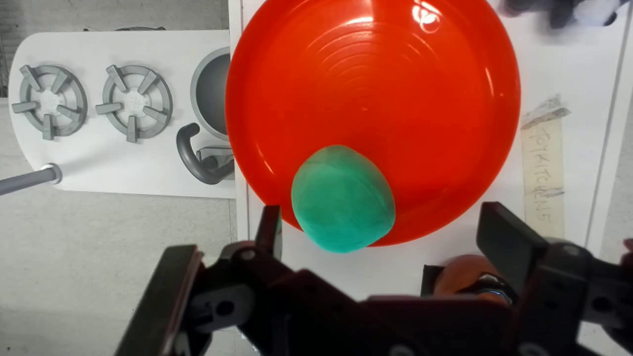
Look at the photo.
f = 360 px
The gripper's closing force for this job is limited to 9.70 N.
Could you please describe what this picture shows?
Seen from above, a dark gripper reaches over a toy kitchen where a rounded green object rests on a shiny red-orange plate, with two grey toy burners and a grey toy sink to the left.
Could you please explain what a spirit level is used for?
A spirit level is used to check whether a surface is perfectly horizontal or vertical.
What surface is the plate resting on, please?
It is resting on a white surface that has a strip of labelled tape on it.
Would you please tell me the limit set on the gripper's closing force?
9.70 N.
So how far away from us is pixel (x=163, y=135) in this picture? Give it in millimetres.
663 millimeters
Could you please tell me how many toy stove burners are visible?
Two burners.
